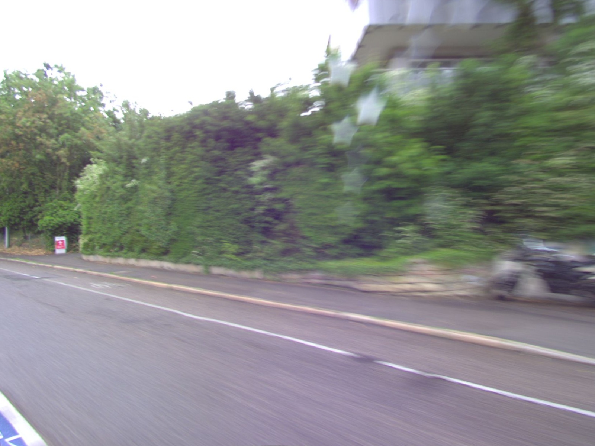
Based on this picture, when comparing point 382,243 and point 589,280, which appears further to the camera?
point 382,243

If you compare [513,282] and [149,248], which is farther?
[149,248]

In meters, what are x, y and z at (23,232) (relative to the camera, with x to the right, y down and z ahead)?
(-25.35, 0.81, 32.99)

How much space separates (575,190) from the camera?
7.74 meters

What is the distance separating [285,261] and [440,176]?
438cm

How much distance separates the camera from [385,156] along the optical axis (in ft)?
28.4

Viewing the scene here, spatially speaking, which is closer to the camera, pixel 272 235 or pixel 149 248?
pixel 272 235

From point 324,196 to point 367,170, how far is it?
125cm

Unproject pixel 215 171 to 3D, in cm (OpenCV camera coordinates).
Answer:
(-271, -166, 1207)

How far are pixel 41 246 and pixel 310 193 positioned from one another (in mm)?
23850

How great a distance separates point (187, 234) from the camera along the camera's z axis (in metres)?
12.8

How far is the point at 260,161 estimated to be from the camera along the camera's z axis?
1027 centimetres

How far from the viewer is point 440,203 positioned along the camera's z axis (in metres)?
8.33

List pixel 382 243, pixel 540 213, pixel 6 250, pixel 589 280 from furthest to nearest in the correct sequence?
pixel 6 250, pixel 382 243, pixel 540 213, pixel 589 280

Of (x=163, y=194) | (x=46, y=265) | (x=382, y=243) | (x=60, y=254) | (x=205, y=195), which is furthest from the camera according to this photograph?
(x=60, y=254)

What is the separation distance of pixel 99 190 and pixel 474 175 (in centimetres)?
1670

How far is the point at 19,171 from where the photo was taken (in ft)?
87.1

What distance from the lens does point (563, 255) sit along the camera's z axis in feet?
23.9

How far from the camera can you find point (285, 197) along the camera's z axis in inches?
406

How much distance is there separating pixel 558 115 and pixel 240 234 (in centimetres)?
823

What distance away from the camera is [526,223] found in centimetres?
854

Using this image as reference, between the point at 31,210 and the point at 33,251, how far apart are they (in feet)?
10.1

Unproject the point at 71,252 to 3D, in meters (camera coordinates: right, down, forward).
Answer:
(-14.89, 1.92, 23.70)
